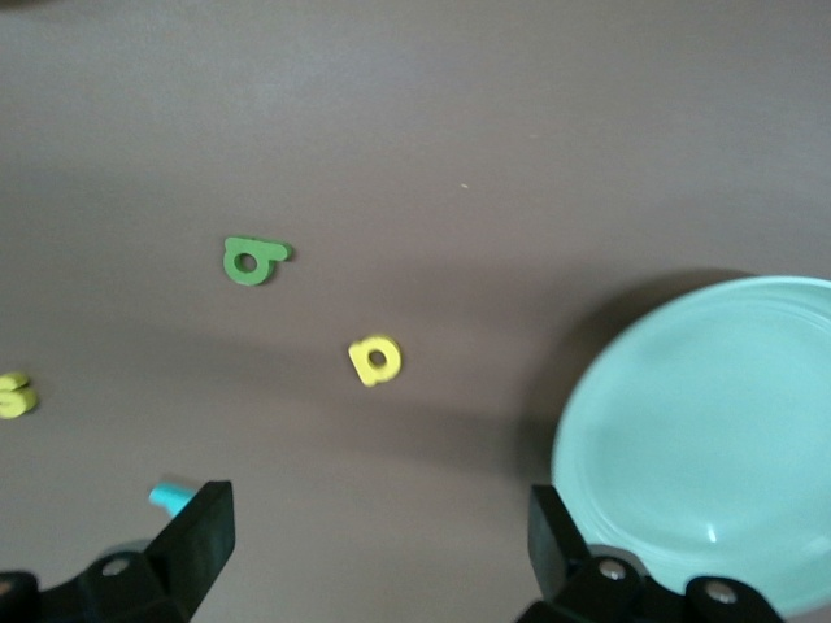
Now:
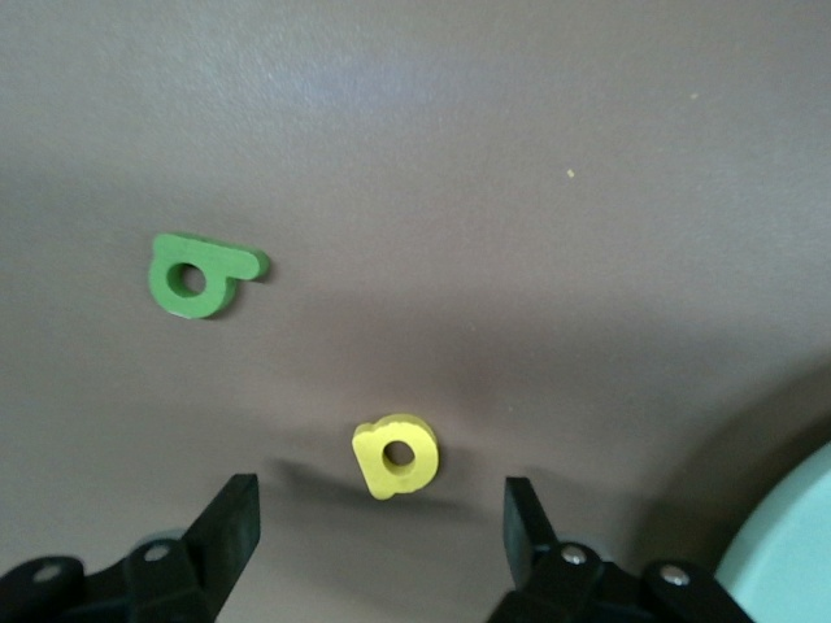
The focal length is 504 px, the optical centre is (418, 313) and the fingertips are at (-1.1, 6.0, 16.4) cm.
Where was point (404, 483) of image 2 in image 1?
[382, 376]
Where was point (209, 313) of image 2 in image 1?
[260, 281]
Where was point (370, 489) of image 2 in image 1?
[362, 381]
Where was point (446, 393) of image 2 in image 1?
[403, 320]
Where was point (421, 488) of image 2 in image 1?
[392, 378]
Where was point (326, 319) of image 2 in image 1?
[329, 281]
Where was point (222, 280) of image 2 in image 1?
[266, 262]
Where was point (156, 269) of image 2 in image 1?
[227, 257]
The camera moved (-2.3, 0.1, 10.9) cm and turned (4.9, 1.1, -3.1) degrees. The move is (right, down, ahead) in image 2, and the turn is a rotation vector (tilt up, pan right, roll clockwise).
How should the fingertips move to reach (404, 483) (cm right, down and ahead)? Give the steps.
Match in image 1: (382, 376)
Lens distortion: small
Without the rotation = (382, 376) rotated by (-4.9, -1.1, 3.1) degrees = (367, 418)
Shift in y = 418 - 483 = -65 px
Pixels from centre = 418 - 313 = 105 px
Depth = (focal length * move down - pixels from centre * move ahead) / shift = (504 * 0.1 - 105 * 10.9) / (-65) = (50.4 - 1144.5) / (-65) = -1094.1 / (-65) = 16.8 cm
Right of the camera = (x - centre x) * depth / focal length = (404 - 418) * 16.8 / 504 = -0.5 cm
Down from the camera = (y - centre y) * depth / focal length = (483 - 313) * 16.8 / 504 = 5.7 cm
From the fingertips = (right, down, depth) - fingertips = (-0.5, 5.7, 16.8) - (-1.1, 6.0, 16.4) = (0.6, -0.3, 0.4) cm
Is that point where the fingertips would close? yes
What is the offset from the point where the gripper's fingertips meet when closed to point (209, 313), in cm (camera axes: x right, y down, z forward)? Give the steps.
Match in image 1: (260, 281)
Lens distortion: small
Without the rotation = (260, 281) rotated by (-4.9, -1.1, 3.1) degrees = (251, 315)
Shift in x = 251 - 209 = 42 px
Pixels from centre = 251 - 418 = -167 px
Depth = (focal length * move right - pixels from centre * move ahead) / shift = (504 * (-2.3) - (-167) * 10.9) / 42 = (-1159.2 - (-1820.3)) / 42 = 661.1 / 42 = 15.7 cm
Right of the camera = (x - centre x) * depth / focal length = (209 - 418) * 15.7 / 504 = -6.5 cm
Down from the camera = (y - centre y) * depth / focal length = (313 - 313) * 15.7 / 504 = 0.0 cm
From the fingertips = (right, down, depth) - fingertips = (-6.5, 0.0, 15.7) - (-1.1, 6.0, 16.4) = (-5.4, -6.0, -0.7) cm
Is that point where the fingertips would close? no
